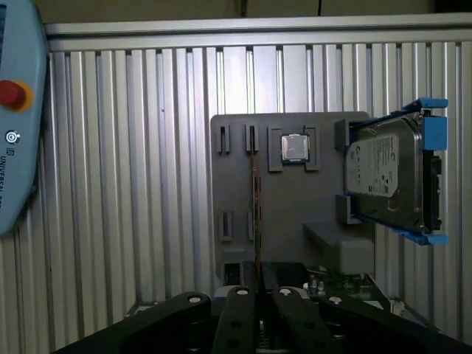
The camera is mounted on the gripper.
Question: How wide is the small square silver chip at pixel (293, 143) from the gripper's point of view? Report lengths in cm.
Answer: 3.3 centimeters wide.

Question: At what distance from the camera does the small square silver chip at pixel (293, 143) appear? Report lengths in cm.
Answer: Roughly 36.3 centimeters from the viewpoint.

